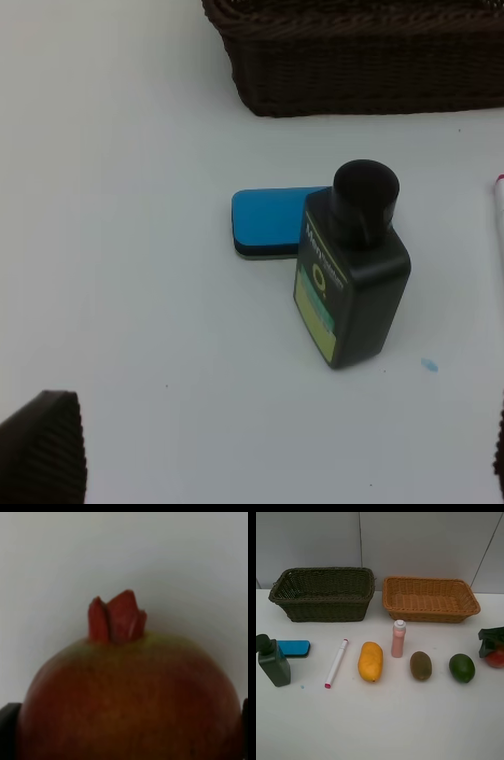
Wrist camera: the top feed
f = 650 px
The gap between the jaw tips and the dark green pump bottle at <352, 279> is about 20.3 cm.
